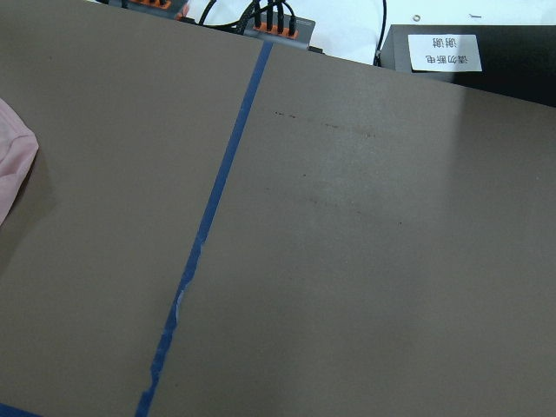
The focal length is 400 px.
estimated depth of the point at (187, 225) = 37.3 centimeters
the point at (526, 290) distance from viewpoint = 35.8 centimeters
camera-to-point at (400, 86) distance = 41.4 centimeters
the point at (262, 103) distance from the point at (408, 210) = 17.8 centimeters
